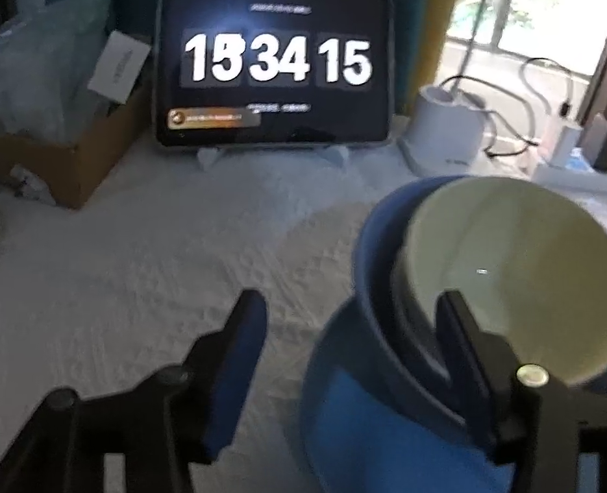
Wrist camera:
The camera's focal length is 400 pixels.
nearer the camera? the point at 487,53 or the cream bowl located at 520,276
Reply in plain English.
Measured from the camera, the closer of the point at 487,53 and the cream bowl located at 520,276 is the cream bowl located at 520,276.
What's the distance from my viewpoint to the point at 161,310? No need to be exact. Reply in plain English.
The point at 161,310 appears at a camera distance of 25 cm.
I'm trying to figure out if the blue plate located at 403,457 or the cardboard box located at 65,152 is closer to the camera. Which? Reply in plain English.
Of the blue plate located at 403,457 and the cardboard box located at 65,152, nearest the camera position is the blue plate.
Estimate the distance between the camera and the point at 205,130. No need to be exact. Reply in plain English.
The point at 205,130 lies at roughly 36 cm from the camera.
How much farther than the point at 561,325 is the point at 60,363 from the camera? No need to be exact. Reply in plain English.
The point at 60,363 is more remote from the camera than the point at 561,325 by 4 cm.
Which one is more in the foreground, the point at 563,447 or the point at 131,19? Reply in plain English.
Of the point at 563,447 and the point at 131,19, the one in front from the camera's view is the point at 563,447.
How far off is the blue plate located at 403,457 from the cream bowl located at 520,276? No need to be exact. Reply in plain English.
Straight-line distance, the cream bowl located at 520,276 to the blue plate located at 403,457: 11 cm.
